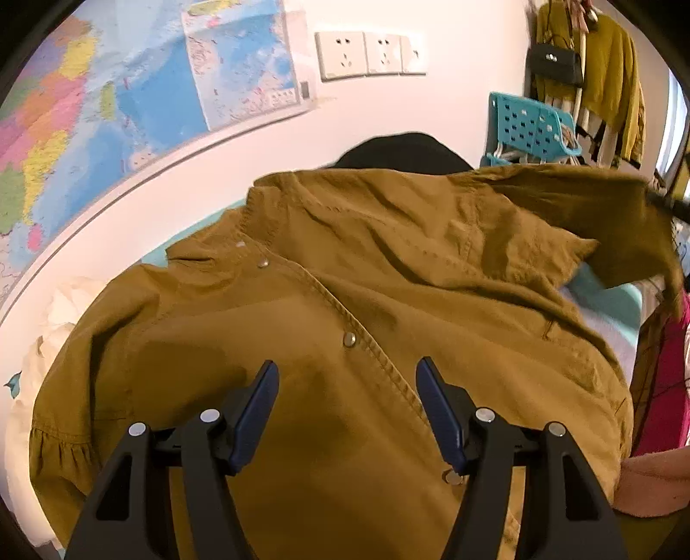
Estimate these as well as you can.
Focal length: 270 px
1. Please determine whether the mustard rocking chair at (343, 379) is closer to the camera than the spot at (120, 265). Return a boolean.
Not in the image
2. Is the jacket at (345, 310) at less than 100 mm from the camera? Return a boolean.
False
